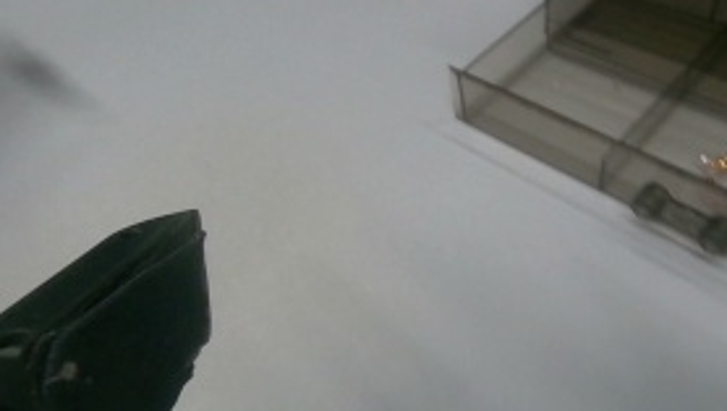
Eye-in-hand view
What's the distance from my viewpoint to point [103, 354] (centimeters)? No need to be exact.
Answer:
7 cm
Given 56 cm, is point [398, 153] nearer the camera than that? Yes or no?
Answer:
Yes
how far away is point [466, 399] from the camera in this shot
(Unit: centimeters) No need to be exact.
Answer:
18 cm
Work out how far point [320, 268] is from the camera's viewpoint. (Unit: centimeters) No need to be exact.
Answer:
23 cm
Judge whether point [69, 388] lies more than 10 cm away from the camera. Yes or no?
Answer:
No
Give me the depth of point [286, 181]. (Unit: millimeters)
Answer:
265 mm
